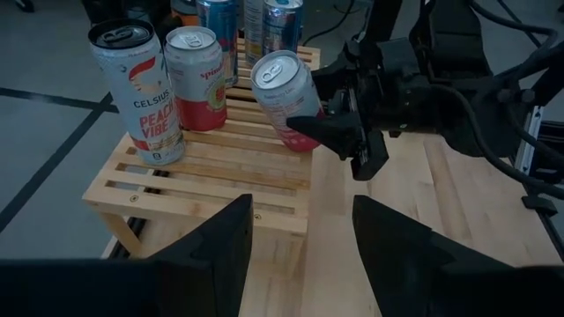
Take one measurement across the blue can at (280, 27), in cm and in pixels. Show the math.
Physical size ≈ 5.1 cm
Endpoints: (263, 27), (300, 27)
Size in the image = 300 − 263 = 37 px
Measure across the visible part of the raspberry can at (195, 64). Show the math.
Physical size ≈ 12.7 cm
Endpoints: (188, 27), (208, 129)
Size in the image = √((208 − 188)² + (129 − 27)²) = 104 px
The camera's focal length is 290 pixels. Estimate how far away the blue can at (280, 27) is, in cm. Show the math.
Depth = focal length × physical size ÷ size in the image = 290 × 5.1 ÷ 37 = 40.0 cm
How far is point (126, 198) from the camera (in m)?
0.32
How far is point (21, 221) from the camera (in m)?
1.35
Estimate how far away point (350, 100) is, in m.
0.35
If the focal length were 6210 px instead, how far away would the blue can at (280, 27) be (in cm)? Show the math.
Depth = focal length × physical size ÷ size in the image = 6210 × 5.1 ÷ 37 = 856.0 cm
